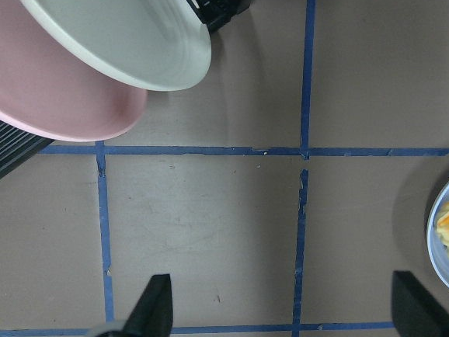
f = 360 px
[INFO] range to the plate at pixel (123, 18) from gripper tips: 256mm
